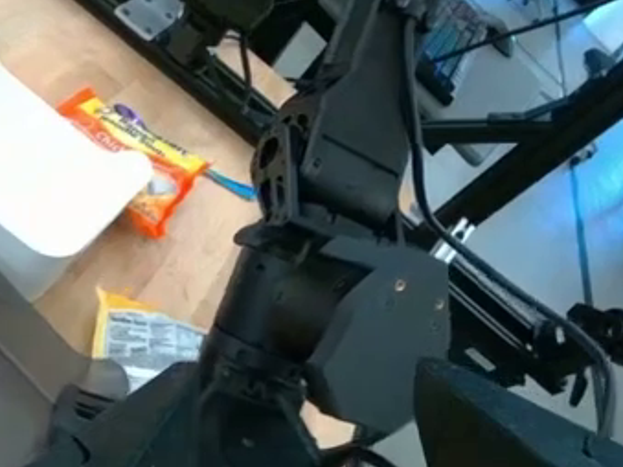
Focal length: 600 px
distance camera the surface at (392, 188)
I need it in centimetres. 30.8
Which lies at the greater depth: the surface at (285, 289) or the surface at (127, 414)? surface at (285, 289)
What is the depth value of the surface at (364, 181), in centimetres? 29.9
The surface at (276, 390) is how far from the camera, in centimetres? 28.2
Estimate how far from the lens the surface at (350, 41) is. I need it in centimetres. 30.1
